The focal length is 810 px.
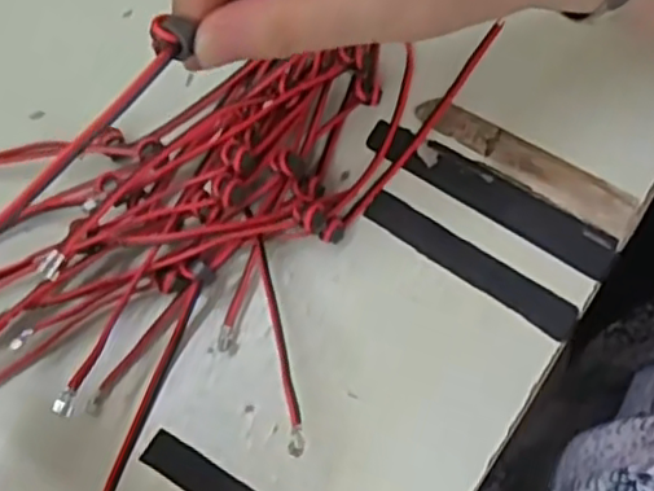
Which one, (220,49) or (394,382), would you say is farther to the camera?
(394,382)

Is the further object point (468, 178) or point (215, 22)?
point (468, 178)

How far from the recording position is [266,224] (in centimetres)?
32.9

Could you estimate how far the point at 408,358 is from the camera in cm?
32.9

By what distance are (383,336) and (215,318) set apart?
71 mm

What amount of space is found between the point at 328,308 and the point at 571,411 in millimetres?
234

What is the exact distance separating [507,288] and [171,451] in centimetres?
15.1

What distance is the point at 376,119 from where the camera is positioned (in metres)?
0.357

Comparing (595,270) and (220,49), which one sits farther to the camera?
(595,270)

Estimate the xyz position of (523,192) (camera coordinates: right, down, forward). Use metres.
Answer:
(0.084, -0.023, 0.344)

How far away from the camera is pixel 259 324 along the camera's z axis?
338 millimetres

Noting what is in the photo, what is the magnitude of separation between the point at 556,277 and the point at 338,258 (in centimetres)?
9.0

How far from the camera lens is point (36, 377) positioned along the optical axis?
1.119ft

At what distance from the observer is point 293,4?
0.808 ft

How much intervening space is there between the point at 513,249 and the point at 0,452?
0.741ft

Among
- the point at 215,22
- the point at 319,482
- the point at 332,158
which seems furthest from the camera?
the point at 332,158

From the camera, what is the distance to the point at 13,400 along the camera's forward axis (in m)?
0.339

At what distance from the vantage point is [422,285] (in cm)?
33.6

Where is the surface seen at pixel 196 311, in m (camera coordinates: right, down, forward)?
(-0.055, 0.028, 0.346)

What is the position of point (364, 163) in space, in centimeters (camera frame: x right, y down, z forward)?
(1.7, -3.6, 35.5)

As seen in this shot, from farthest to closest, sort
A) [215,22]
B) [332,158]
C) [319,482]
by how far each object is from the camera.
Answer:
[332,158]
[319,482]
[215,22]

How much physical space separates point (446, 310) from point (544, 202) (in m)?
0.063

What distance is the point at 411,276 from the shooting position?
13.27 inches
